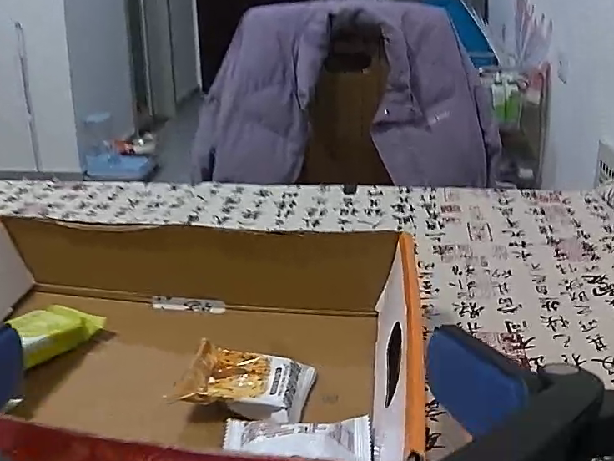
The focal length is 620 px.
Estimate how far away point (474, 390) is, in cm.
10.5
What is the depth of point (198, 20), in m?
4.825
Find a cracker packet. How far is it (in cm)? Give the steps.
Location: (255, 384)
Endpoints: (189, 367), (306, 399)
Apparent span = √((306 − 189)² + (399 − 367)²) = 121 px
Physical span ≈ 7.4 cm
Depth = focal length × physical span / apparent span = 620 × 7.4 / 121 = 37.9 cm
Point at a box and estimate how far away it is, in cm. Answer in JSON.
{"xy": [334, 301], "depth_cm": 44.6}
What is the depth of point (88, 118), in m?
3.070
